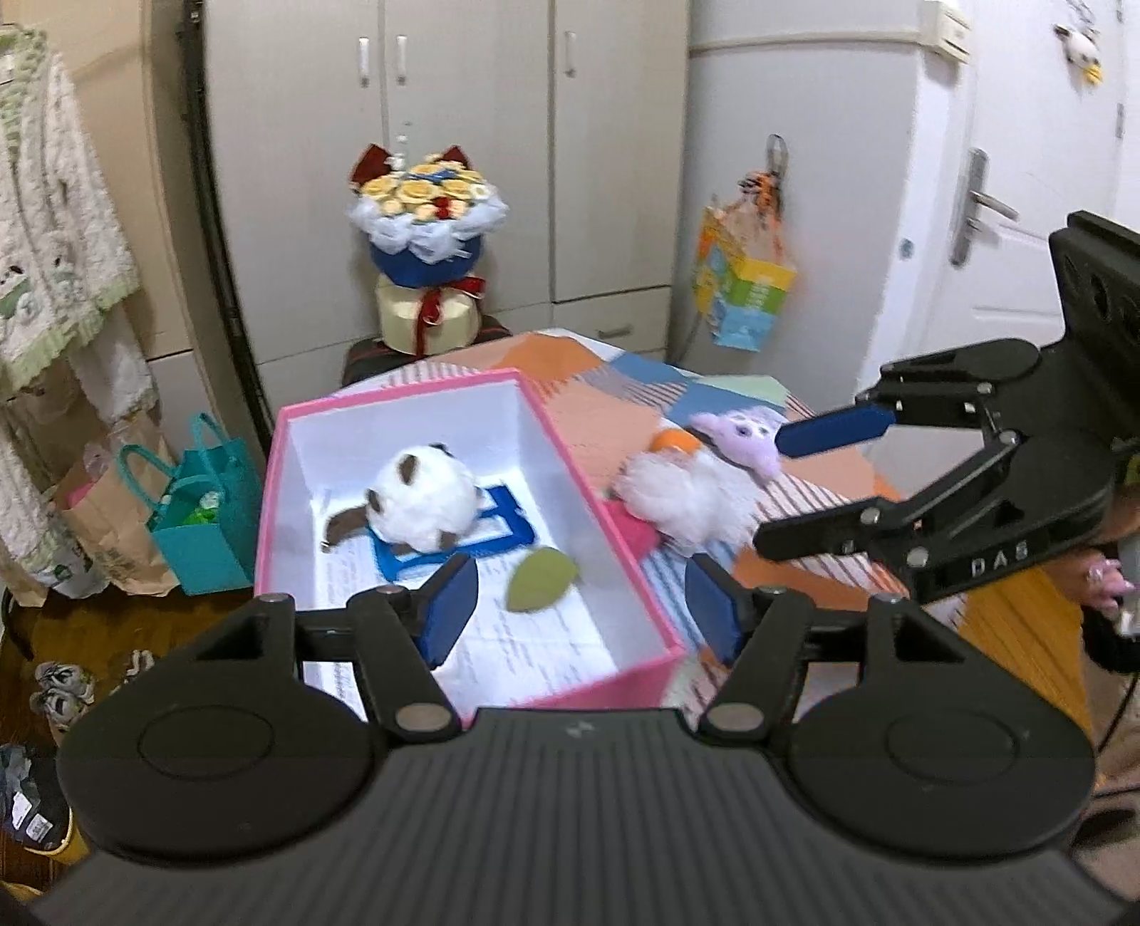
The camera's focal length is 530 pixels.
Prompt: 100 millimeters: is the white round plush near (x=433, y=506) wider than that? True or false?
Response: False.

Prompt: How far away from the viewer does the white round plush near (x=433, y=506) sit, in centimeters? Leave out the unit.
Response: 35.1

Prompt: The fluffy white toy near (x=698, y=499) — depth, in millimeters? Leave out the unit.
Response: 396

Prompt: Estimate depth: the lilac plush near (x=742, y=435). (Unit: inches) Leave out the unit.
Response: 20.0

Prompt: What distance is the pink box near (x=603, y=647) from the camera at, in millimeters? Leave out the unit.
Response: 341

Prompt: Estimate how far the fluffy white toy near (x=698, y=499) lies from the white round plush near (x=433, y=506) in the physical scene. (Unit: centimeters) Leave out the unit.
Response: 19.5

